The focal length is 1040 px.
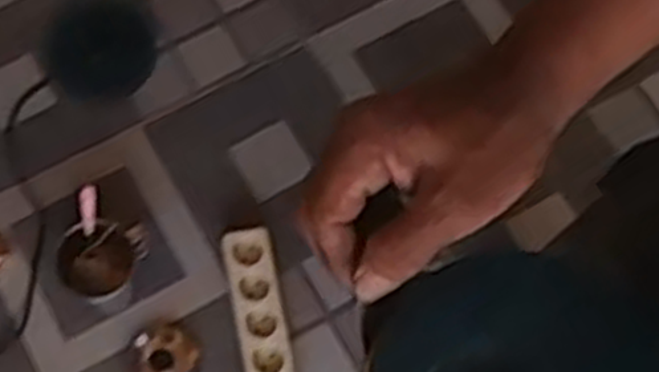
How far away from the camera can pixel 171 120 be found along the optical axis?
1.28 m

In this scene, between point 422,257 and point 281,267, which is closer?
point 422,257

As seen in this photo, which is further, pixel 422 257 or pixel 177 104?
pixel 177 104

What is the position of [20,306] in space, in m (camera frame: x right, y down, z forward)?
(-0.359, 0.139, 1.174)

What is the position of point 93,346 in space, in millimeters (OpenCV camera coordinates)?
(-271, 184, 1170)

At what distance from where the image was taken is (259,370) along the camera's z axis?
1.16m

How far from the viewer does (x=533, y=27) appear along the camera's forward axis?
45.6cm

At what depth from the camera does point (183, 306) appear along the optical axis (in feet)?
3.91

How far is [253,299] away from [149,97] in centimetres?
29.4

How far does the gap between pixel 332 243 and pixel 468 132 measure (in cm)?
7.4

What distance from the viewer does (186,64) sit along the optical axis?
1297 mm

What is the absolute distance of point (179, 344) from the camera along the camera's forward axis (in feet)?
3.94

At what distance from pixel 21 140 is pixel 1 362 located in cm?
27.3

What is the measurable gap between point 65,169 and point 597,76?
0.91m

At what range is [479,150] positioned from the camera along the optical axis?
431 millimetres

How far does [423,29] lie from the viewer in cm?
136.3

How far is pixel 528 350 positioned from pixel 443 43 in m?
0.97

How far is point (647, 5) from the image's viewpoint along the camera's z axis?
439mm

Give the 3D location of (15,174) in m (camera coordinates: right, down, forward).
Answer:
(-0.381, -0.014, 1.228)

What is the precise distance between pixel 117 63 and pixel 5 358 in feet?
1.28

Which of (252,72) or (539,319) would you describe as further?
(252,72)
